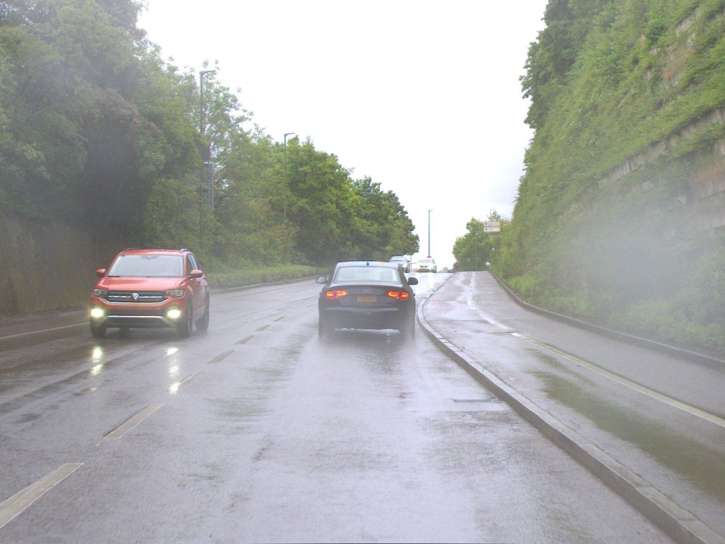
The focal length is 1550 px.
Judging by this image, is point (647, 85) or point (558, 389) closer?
point (558, 389)

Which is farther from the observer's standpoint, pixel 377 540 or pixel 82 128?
pixel 82 128

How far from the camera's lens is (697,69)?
99.5 ft

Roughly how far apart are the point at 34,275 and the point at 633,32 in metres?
26.2

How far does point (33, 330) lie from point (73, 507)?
69.0 feet

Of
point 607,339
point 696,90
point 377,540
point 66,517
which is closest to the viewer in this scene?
point 377,540

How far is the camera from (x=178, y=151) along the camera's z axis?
40542 mm

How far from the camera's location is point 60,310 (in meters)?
35.1

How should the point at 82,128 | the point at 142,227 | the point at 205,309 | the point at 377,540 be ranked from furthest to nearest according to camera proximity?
the point at 142,227 → the point at 82,128 → the point at 205,309 → the point at 377,540

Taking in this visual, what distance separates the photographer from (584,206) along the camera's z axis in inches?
1793

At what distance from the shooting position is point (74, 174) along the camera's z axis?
36953mm

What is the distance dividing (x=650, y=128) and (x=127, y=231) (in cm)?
1572

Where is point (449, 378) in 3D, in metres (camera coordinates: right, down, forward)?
(1.11, 1.34, 19.75)

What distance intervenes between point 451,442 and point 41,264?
22724 mm

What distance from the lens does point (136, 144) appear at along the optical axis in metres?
38.5

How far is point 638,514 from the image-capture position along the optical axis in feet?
31.0

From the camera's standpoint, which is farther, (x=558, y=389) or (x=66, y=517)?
(x=558, y=389)

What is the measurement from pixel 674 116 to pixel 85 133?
1336 centimetres

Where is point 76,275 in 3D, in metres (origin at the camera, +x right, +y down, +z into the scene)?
(-6.81, 0.09, 37.00)

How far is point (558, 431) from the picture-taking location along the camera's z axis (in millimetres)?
13168

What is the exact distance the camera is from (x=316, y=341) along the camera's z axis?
89.1 feet

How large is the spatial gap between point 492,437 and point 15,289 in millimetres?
20360

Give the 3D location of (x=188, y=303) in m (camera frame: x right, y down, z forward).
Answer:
(-3.12, 0.56, 27.86)
